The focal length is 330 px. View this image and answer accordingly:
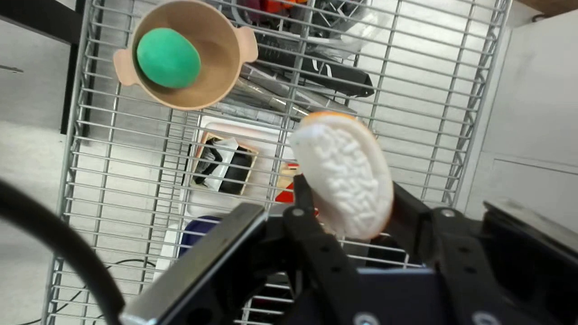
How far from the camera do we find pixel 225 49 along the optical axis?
40.9cm

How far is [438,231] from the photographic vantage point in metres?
0.117

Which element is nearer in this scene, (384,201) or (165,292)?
(165,292)

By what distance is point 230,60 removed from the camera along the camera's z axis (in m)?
0.410

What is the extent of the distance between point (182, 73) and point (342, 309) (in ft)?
1.171

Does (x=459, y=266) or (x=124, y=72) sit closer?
(x=459, y=266)

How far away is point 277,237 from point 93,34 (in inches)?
16.28

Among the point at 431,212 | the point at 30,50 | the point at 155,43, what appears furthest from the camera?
the point at 30,50

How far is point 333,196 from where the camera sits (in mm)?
146

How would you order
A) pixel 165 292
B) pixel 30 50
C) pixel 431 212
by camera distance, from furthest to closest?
pixel 30 50, pixel 431 212, pixel 165 292

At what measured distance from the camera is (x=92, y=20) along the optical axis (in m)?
0.390

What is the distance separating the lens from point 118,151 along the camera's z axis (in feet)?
3.556

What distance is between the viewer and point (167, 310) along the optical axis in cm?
8.2

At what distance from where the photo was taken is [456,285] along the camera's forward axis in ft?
0.281

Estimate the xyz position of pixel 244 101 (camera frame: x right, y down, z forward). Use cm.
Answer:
(-13.0, -18.0, 95.8)

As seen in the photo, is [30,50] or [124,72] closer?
[124,72]

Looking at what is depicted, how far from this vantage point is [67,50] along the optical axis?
1012 millimetres

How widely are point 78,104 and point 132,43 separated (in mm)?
125

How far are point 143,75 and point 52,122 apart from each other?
0.892 metres

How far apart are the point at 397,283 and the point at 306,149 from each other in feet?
0.234

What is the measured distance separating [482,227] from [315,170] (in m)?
0.068

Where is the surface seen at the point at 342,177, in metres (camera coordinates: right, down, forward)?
(0.023, 0.006, 0.144)

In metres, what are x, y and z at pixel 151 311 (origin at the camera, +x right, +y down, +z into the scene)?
(-0.034, 0.036, 0.082)
